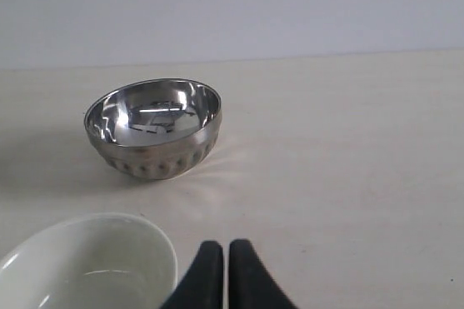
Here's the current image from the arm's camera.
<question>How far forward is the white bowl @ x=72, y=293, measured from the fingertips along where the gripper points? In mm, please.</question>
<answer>155</answer>
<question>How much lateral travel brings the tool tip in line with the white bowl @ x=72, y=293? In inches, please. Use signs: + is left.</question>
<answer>4.5</answer>
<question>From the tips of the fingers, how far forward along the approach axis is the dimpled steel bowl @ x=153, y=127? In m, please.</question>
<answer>0.326</answer>
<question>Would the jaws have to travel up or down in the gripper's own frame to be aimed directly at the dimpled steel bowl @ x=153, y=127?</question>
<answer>down</answer>
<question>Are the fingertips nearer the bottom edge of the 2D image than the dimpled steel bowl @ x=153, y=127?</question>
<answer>yes</answer>
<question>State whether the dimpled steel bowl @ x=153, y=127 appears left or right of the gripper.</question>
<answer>left</answer>
